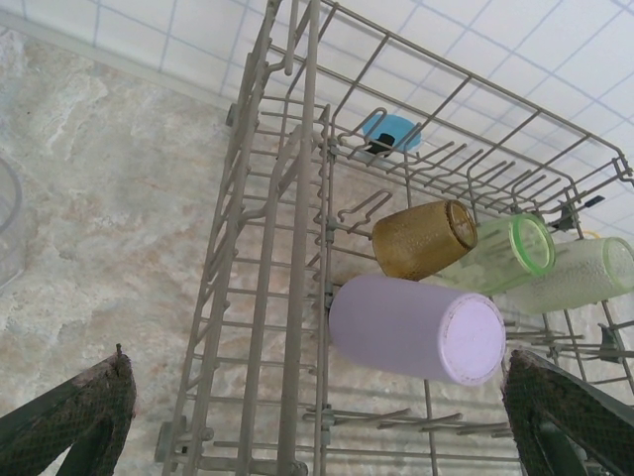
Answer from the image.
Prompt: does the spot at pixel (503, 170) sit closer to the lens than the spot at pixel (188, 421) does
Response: no

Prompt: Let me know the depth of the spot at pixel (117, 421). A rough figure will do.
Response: 9 cm

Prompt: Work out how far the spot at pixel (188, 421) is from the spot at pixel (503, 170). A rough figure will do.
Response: 50 cm

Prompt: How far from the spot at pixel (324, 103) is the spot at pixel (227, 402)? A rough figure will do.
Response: 37 cm

